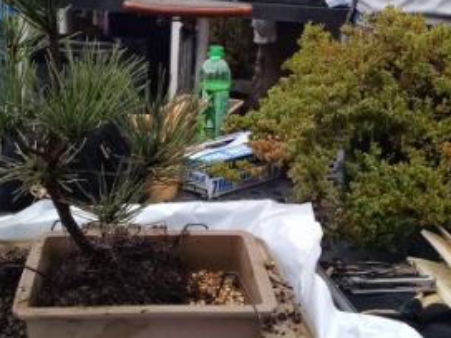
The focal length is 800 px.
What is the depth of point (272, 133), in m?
1.43
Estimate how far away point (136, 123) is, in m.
1.04
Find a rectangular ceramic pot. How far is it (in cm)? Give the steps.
Position in the image: (150, 320)
Opposite edges: (20, 317), (272, 294)
Size in the image = sqrt((272 - 20)^2 + (317 - 294)^2) = 253 px
Real size: about 29.5 cm
Distance = focal length * real size / size in the image = 800 * 29.5 / 253 = 93.3 cm
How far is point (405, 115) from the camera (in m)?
1.34
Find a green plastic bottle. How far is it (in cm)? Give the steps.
Position in the image: (214, 91)
Opposite edges: (211, 138), (218, 47)
Size in the image = sqrt((218 - 211)^2 + (138 - 47)^2) = 91 px
Real size: about 22.5 cm
Distance = focal length * real size / size in the image = 800 * 22.5 / 91 = 197.8 cm
